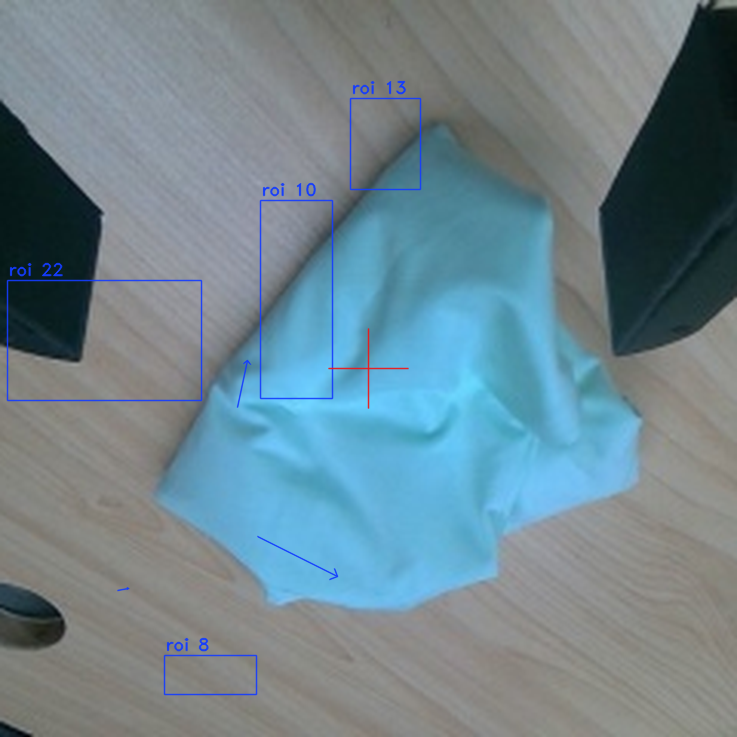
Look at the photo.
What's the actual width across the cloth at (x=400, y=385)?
11.5 cm.
